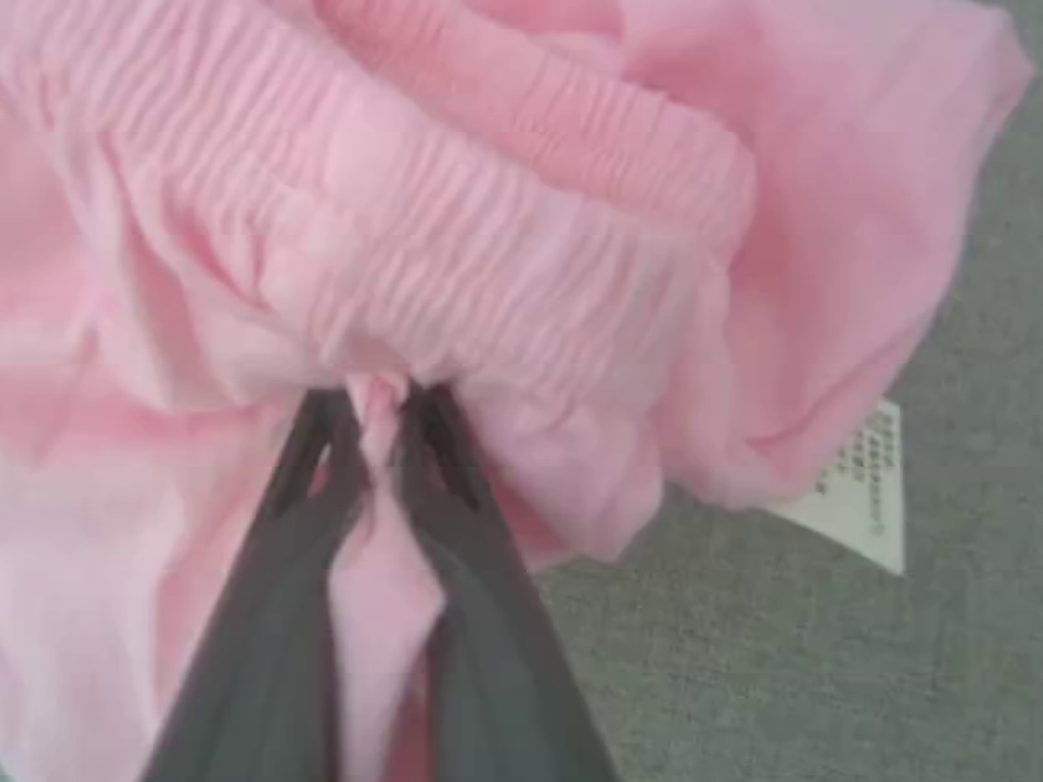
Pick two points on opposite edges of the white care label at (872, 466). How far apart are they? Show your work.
Real size ≈ 3.3 cm
Opposite edges: (835, 542), (901, 409)
Size in the image = √((901 - 835)² + (542 - 409)²) = 148 px
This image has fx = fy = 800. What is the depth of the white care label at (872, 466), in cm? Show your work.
Depth = focal length × real size / size in the image = 800 × 3.3 / 148 = 17.8 cm
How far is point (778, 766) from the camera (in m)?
0.153
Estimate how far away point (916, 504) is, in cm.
16.7
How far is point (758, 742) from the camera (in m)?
0.155
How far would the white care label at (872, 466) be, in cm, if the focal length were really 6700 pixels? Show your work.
Depth = focal length × real size / size in the image = 6700 × 3.3 / 148 = 149.4 cm
